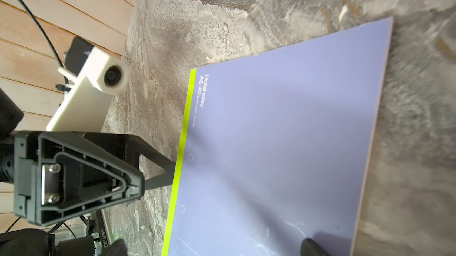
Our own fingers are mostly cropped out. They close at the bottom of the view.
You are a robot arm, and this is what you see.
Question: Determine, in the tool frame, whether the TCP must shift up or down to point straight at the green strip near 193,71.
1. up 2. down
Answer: 1.

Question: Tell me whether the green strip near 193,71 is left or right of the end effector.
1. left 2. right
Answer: 1.

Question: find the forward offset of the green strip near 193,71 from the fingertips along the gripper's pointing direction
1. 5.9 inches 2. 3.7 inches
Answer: 1.

